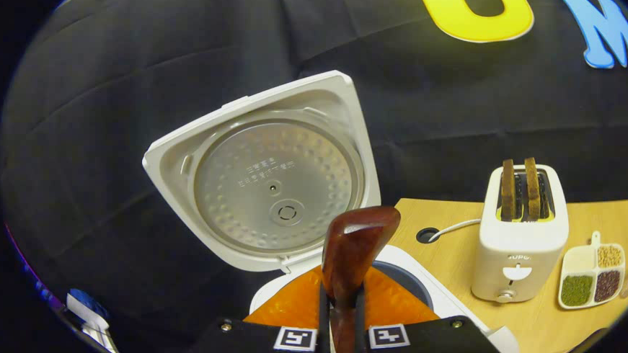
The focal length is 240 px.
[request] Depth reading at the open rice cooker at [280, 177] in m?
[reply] 0.231
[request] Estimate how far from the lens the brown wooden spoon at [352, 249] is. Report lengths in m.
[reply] 0.088
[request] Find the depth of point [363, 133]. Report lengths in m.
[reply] 0.225
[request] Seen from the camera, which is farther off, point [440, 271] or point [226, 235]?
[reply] point [440, 271]
